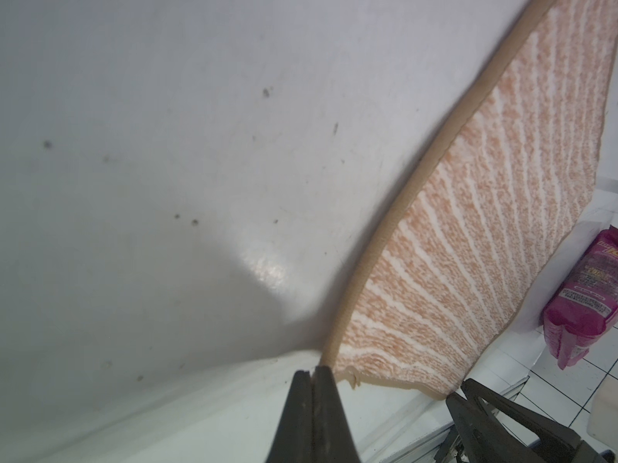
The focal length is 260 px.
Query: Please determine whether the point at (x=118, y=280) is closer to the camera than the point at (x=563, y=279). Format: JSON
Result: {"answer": true}
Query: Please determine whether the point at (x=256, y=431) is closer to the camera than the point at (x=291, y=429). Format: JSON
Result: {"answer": false}
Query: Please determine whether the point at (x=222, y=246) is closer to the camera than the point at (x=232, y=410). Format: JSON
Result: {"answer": true}
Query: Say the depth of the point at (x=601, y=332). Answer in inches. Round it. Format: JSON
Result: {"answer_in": 13}
